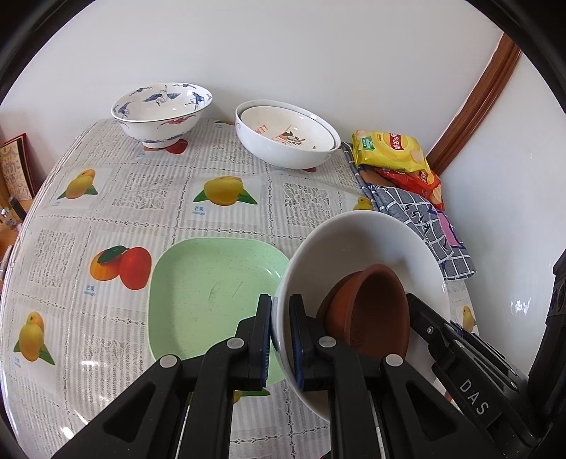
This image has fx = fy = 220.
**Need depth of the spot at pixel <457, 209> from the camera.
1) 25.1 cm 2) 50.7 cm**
2

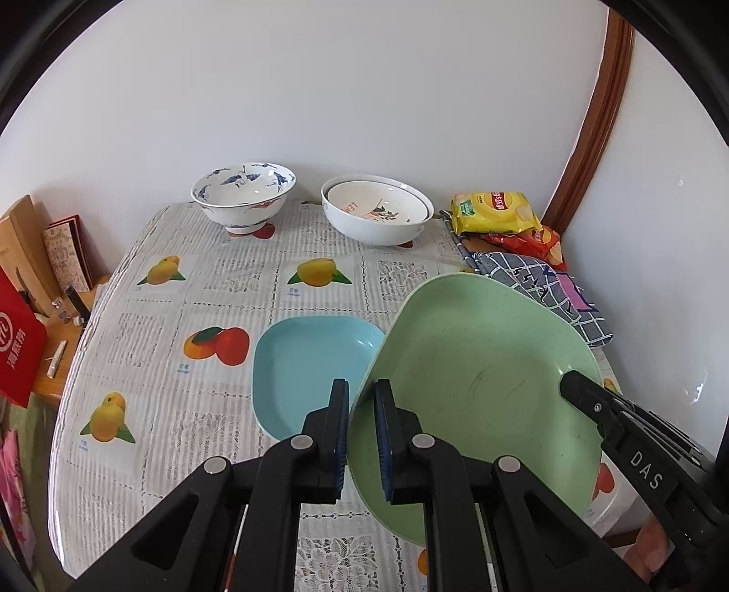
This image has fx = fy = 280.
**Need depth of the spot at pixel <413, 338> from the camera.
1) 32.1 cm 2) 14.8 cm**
2

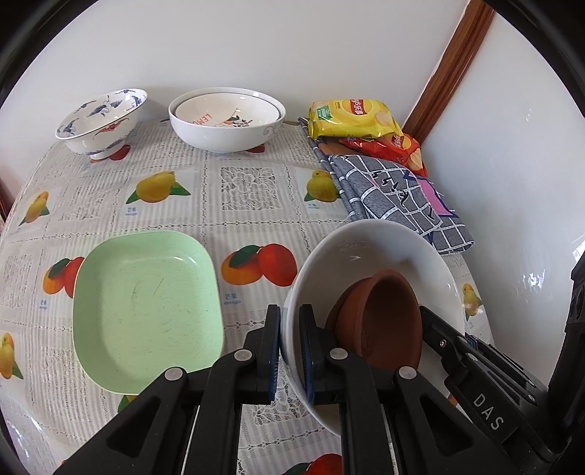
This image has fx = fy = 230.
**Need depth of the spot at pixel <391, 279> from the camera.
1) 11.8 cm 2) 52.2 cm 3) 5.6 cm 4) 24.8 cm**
1

